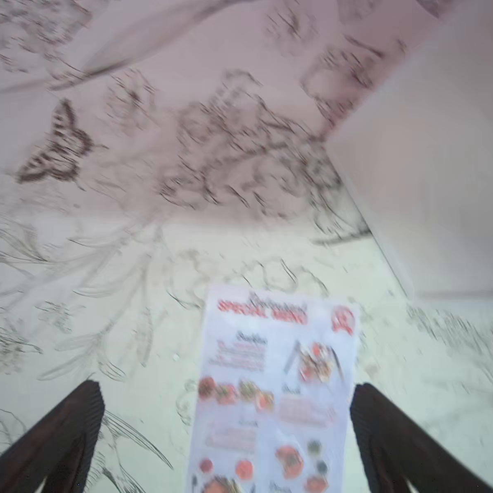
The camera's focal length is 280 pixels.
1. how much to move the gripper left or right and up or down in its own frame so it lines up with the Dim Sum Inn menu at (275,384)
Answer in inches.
1.7 in right, then 5.3 in down
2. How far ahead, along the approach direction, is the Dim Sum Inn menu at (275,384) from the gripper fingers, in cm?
~10.8 cm
